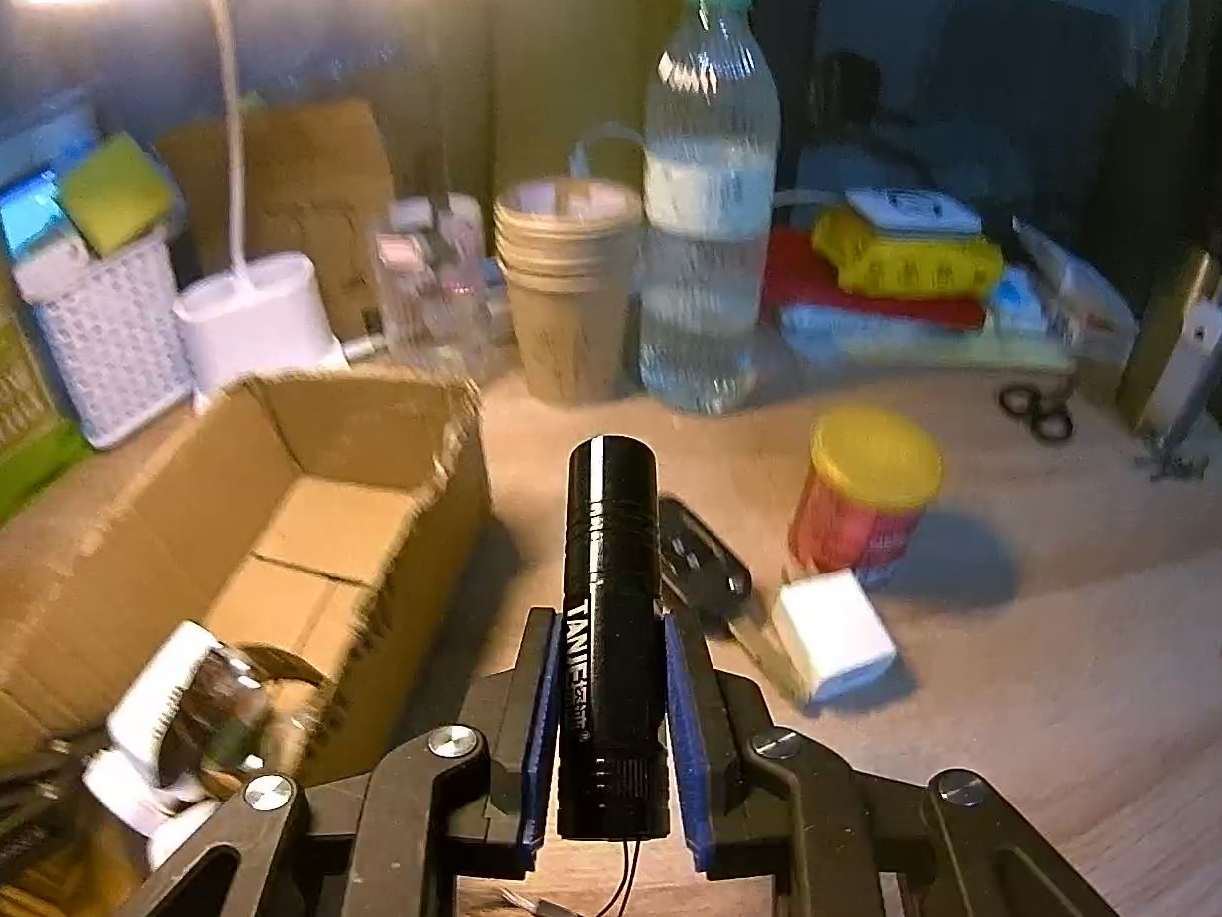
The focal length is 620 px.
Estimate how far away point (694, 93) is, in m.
0.230
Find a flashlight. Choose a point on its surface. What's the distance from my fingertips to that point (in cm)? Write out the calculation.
Where the fingertips would meet: pixel (615, 632), depth ≈ 12.9 cm
Flashlight: pixel (616, 682), depth ≈ 10.5 cm
Forward = object depth - fingertip depth = 10.5 - 12.9 = -2.4 cm
Right of the fingertips ≈ 0.0 cm
Down from the fingertips ≈ 0.3 cm
Total distance = sqrt(forward^2 + right^2 + down^2) = sqrt((-2.4)^2 + 0.0^2 + 0.3^2) = 2.4 cm
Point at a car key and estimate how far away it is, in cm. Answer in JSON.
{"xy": [705, 578], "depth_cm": 23.8}
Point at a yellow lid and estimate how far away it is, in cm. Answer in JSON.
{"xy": [876, 457], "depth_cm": 22.5}
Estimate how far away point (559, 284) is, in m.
0.280
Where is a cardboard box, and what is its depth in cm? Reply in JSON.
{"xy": [311, 520], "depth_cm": 26.8}
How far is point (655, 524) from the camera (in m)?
0.130
